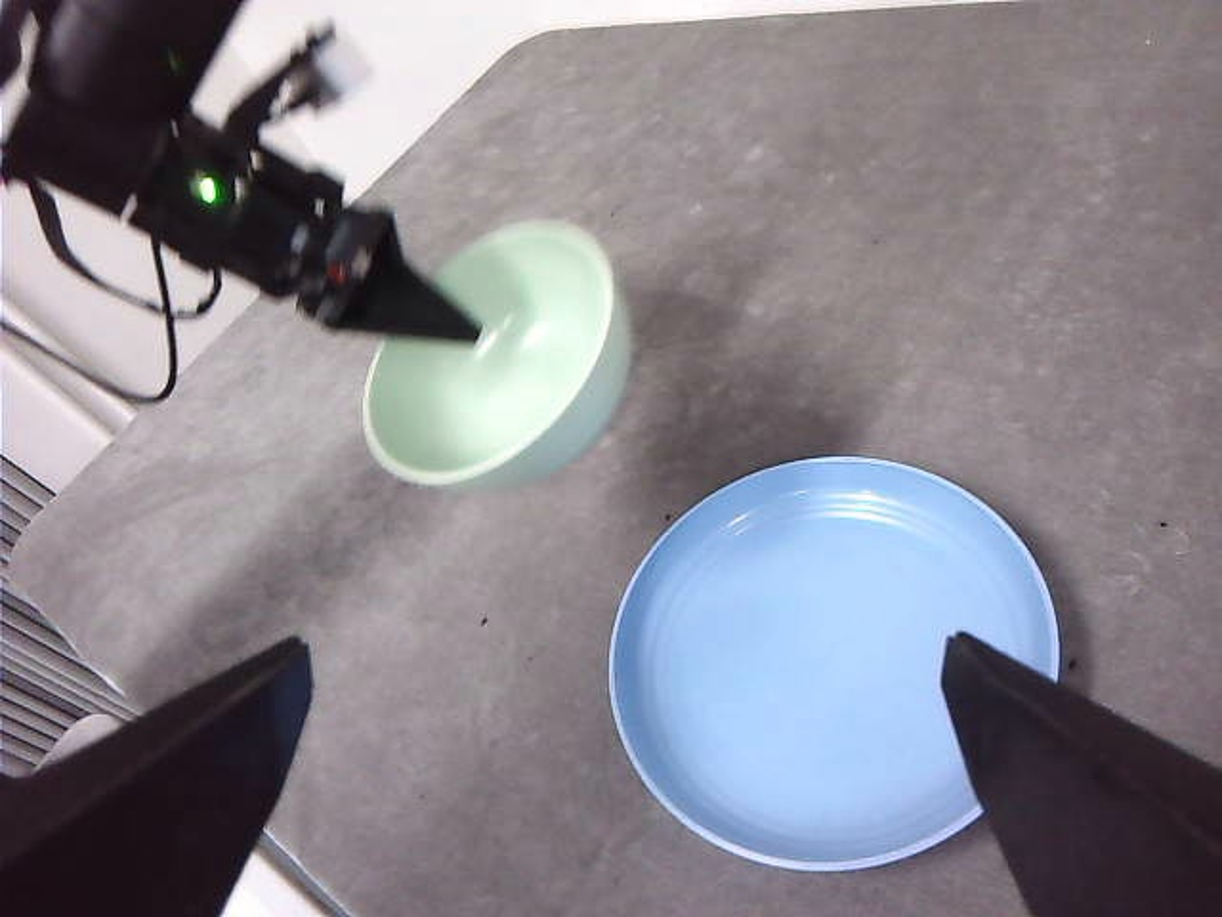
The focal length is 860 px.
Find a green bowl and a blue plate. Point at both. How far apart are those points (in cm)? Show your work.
Green bowl: pixel (499, 411), depth ≈ 45.7 cm
Blue plate: pixel (787, 621), depth ≈ 41.7 cm
Offset in the image plane ≈ 17.9 cm
Depth offset = 45.7 - 41.7 = 4.0 cm
Straight-line distance = √(offset in the image plane² + depth offset²) = √(17.9² + 4.0²) = 18.3 cm
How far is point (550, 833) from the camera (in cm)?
40.1
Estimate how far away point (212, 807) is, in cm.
9.9
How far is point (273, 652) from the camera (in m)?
0.12
